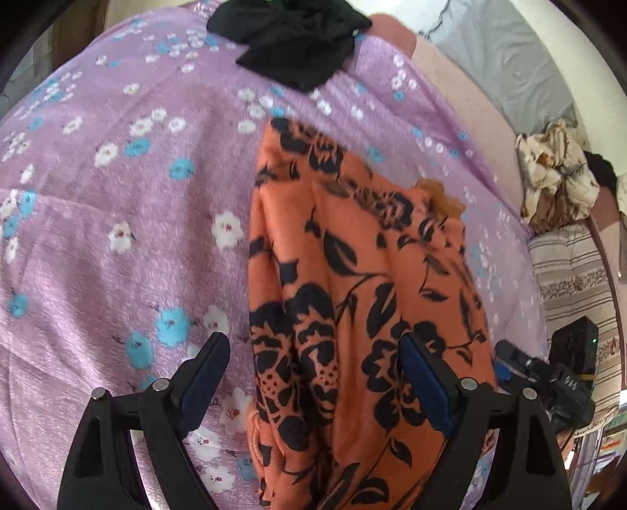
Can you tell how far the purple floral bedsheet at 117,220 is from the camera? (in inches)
Somewhere near 4.5 in.

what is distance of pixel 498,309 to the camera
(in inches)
The camera is 12.5 in from pixel 498,309.

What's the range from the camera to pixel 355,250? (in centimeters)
Its depth is about 13.6 cm.

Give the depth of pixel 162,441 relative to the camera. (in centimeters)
4.2 cm, roughly.

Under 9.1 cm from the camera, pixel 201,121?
No

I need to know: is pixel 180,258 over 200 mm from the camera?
No

